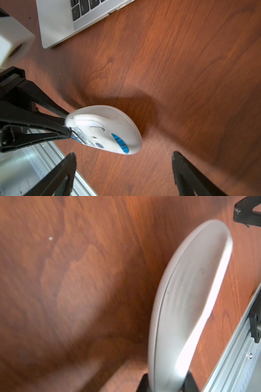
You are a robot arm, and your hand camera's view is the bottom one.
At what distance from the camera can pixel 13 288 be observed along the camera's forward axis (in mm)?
79

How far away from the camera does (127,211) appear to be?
0.330 feet

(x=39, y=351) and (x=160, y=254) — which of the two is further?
(x=160, y=254)

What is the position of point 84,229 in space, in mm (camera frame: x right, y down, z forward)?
(-22, -30, 89)

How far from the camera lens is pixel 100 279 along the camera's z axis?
0.097 m

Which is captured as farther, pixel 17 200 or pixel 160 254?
pixel 160 254

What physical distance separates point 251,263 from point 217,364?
0.163 meters

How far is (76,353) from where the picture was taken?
9.6 cm

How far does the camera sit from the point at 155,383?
0.082 meters

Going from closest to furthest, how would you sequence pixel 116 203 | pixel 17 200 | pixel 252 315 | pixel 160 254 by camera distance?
pixel 17 200, pixel 116 203, pixel 160 254, pixel 252 315

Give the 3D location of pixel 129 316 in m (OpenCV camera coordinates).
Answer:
(0.001, 0.013, 0.111)

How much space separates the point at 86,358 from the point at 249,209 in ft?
0.542

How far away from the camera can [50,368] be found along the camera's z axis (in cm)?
9.0

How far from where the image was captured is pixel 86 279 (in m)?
0.094

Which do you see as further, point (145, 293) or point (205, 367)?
point (205, 367)

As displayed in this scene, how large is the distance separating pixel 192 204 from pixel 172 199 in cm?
2.7

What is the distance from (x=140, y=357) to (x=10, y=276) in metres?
0.084

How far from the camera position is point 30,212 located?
0.077 meters

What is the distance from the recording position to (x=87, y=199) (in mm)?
88

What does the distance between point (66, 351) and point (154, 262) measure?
0.230 feet

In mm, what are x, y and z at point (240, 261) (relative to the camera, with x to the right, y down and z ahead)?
(156, -42, 210)

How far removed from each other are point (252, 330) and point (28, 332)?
1.051 ft

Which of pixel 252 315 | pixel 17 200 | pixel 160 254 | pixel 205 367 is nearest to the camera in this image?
pixel 17 200
